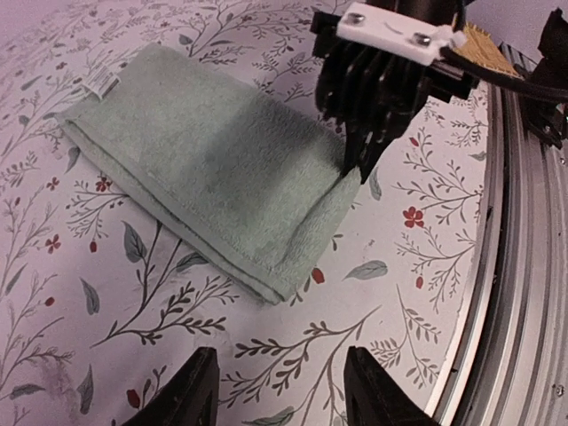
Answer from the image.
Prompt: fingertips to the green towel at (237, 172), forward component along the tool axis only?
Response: ~12.9 cm

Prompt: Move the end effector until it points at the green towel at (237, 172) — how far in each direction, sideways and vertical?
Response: left: 3.0 cm / up: 2.3 cm

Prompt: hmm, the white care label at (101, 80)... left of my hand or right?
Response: left

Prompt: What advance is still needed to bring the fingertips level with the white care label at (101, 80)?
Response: ~21.2 cm

